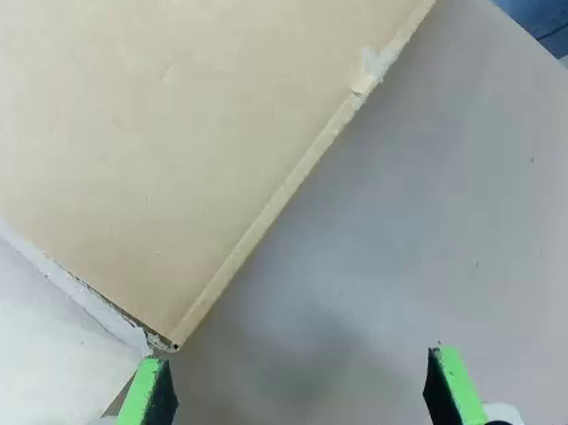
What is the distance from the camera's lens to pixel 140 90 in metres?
0.13

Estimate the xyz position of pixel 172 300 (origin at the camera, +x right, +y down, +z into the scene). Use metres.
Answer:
(-0.034, 0.026, 0.140)

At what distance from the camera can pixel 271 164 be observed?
5.97 inches

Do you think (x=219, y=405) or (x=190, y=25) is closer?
(x=190, y=25)

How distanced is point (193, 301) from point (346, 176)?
0.15 metres

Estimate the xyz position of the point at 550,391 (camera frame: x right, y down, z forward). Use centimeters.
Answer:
(17.6, 11.6, 26.4)

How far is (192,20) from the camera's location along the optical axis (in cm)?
13.7

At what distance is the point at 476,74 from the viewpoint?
29.6cm

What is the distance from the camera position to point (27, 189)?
0.12 meters

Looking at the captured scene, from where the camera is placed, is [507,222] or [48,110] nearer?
[48,110]

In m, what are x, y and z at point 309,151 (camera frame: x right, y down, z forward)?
(0.009, -0.020, 0.157)

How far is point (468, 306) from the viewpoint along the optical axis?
0.873 ft

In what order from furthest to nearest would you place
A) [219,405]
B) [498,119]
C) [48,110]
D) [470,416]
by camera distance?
[498,119] > [219,405] > [48,110] > [470,416]

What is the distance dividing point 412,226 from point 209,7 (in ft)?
0.59

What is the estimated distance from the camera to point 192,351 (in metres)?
0.24

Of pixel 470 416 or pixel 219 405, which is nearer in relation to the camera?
pixel 470 416

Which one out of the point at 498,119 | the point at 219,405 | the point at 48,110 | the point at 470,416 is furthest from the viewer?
the point at 498,119

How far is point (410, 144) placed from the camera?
279 mm

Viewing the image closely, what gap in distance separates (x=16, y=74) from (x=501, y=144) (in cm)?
27.8

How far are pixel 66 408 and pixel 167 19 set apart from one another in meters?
0.12

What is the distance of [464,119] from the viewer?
0.29 m

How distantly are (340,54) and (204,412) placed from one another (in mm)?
188
